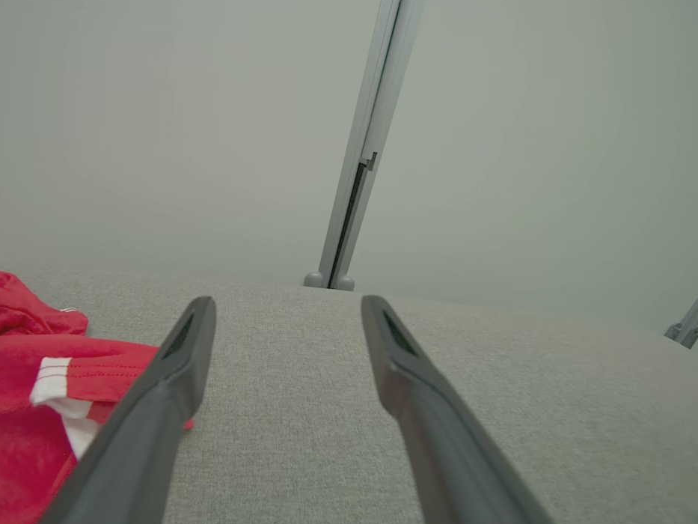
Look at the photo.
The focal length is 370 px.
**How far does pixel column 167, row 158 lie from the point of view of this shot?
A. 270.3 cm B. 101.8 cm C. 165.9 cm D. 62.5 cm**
D. 62.5 cm

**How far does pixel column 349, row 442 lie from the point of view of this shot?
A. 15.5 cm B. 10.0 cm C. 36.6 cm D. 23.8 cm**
D. 23.8 cm

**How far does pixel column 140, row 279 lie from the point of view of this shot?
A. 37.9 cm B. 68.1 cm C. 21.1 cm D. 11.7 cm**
A. 37.9 cm

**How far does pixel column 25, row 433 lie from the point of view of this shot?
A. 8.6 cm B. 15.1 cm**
B. 15.1 cm

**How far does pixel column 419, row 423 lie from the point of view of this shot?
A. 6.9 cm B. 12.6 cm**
A. 6.9 cm

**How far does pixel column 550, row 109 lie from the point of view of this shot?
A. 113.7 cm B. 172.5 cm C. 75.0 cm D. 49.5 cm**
C. 75.0 cm

